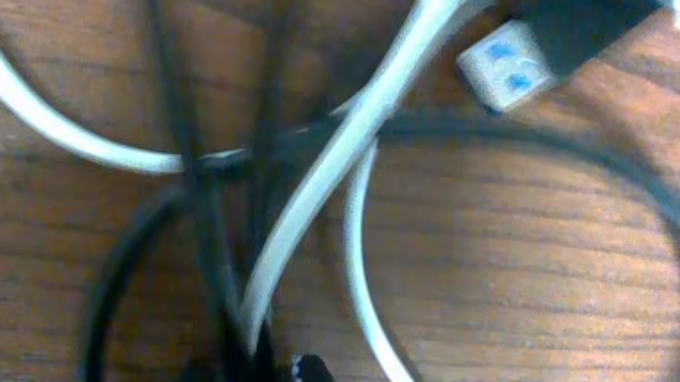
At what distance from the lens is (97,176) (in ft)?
0.283

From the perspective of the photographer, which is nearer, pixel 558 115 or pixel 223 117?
pixel 223 117

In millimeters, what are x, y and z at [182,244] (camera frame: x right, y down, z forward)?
(-26, 9, 92)

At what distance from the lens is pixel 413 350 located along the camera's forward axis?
4.31 inches

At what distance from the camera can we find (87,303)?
0.287 ft

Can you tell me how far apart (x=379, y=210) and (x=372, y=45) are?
28mm

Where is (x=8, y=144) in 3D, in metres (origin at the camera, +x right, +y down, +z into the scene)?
(-0.050, -0.007, 0.081)

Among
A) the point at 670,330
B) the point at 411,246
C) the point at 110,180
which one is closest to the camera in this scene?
the point at 110,180

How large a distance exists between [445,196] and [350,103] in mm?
25

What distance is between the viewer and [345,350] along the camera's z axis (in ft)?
0.343

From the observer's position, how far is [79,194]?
8.5 cm

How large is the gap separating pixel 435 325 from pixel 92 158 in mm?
67

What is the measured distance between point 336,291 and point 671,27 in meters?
0.084

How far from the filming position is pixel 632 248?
0.125 meters

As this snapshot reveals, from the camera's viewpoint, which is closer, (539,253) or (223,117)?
(223,117)

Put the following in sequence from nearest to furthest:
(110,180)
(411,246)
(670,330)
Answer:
(110,180), (411,246), (670,330)

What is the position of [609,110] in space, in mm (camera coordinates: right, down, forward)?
(51, -15, 119)

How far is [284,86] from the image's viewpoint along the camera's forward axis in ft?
0.313

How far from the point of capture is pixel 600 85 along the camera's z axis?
118 millimetres

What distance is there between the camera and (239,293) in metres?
0.096

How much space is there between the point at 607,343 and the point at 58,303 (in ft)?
0.345

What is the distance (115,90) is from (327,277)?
47 mm

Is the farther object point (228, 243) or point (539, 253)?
point (539, 253)
